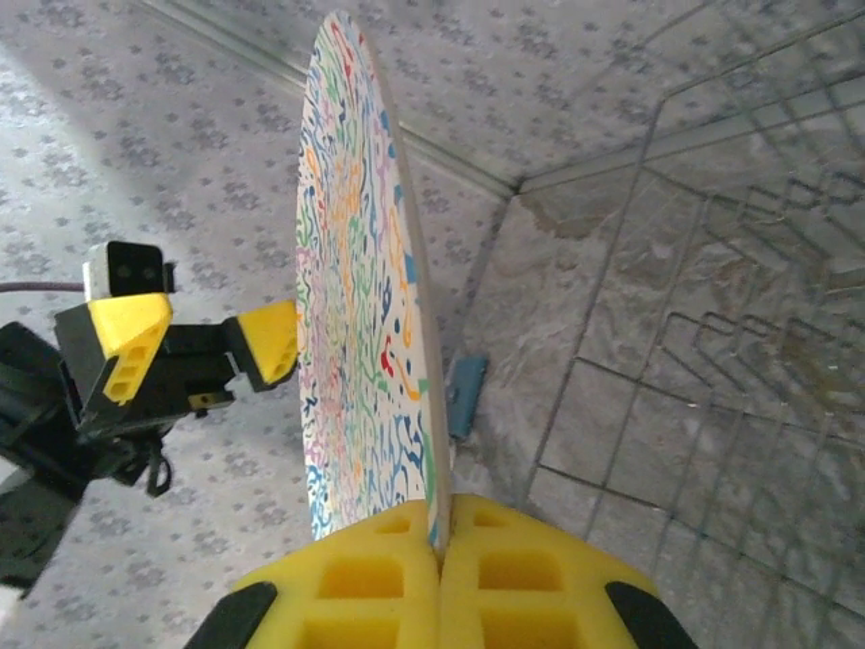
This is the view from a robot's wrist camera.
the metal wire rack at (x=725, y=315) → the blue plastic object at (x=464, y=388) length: 35.4 centimetres
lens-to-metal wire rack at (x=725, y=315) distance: 40.1 centimetres
